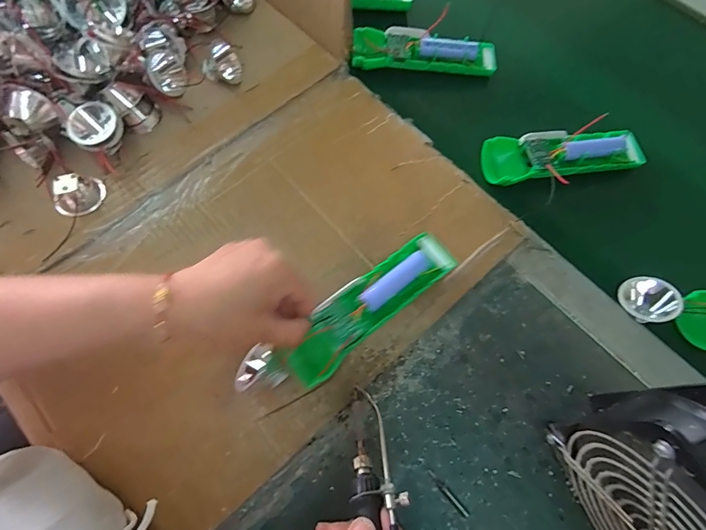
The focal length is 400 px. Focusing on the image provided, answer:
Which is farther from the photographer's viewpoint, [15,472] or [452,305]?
[452,305]

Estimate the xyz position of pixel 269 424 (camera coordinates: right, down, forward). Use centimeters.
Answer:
(-6.6, 12.7, 32.1)

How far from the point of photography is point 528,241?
372mm

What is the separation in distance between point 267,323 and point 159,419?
0.439ft

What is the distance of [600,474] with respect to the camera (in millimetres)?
257

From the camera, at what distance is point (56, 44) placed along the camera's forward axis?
383 mm

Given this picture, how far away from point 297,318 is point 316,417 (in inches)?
3.31

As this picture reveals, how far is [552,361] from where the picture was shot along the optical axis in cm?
33.9

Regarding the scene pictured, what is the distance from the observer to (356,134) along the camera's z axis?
417 millimetres

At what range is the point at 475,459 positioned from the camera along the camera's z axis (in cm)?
31.6

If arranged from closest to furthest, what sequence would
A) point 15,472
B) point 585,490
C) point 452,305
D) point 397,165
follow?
point 15,472
point 585,490
point 452,305
point 397,165

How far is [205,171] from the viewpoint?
39.7 centimetres

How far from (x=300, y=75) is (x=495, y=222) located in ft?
0.85

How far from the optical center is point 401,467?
315 millimetres

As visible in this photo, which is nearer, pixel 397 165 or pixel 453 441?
pixel 453 441

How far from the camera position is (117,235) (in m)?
0.37

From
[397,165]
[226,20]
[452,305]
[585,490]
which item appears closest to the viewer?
[585,490]

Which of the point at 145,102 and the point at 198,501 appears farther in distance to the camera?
the point at 145,102

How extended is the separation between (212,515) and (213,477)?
0.99 inches

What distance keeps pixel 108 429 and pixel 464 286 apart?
31.4 cm

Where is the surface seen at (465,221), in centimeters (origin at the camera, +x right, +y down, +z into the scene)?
(10.6, -4.1, 37.8)

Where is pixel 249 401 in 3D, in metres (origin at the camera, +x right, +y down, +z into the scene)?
(-0.084, 0.111, 0.327)

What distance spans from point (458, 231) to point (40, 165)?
390 mm
